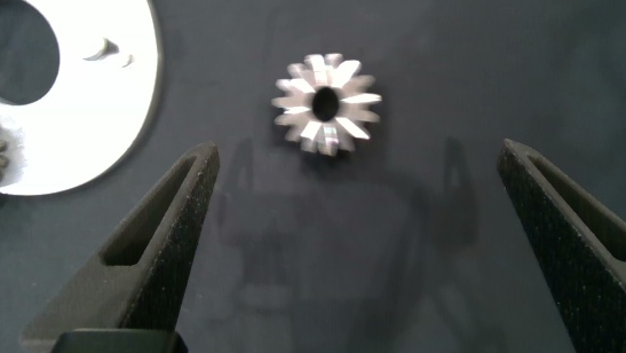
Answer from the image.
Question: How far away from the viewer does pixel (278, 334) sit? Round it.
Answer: 20 centimetres.

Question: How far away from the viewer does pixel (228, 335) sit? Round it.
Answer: 20 centimetres.

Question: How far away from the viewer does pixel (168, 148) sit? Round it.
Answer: 19 centimetres.

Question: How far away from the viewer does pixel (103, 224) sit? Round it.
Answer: 20 centimetres.

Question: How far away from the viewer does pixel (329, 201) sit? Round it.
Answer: 19 centimetres.

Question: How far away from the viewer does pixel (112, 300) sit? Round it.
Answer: 7 centimetres.

